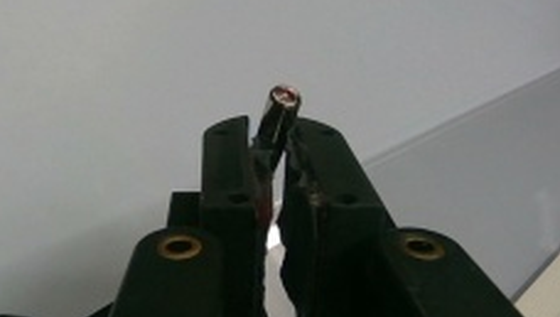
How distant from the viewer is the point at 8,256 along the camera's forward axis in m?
0.133

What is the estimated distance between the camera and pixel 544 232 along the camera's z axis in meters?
0.198

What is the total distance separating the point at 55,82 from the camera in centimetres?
18.0

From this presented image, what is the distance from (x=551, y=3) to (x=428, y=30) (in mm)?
117

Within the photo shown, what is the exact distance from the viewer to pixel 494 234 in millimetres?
190

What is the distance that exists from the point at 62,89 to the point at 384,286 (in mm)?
145

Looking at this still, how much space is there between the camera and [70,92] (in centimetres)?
17.9

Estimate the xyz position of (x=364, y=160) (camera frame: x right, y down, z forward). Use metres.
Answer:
(0.030, 0.001, 0.197)

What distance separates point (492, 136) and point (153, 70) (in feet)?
0.460

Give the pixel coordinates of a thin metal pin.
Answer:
(278, 114)

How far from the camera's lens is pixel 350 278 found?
8.0 centimetres

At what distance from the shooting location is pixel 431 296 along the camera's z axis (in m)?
0.065

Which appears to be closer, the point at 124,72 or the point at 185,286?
the point at 185,286

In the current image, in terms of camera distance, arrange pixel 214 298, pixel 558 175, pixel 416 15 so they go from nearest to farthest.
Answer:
1. pixel 214 298
2. pixel 558 175
3. pixel 416 15

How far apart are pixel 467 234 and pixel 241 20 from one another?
0.129 meters

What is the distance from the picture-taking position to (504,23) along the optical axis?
0.309 meters

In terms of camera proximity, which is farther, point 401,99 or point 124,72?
point 401,99

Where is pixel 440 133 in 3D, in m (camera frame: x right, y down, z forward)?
(0.063, -0.010, 0.221)
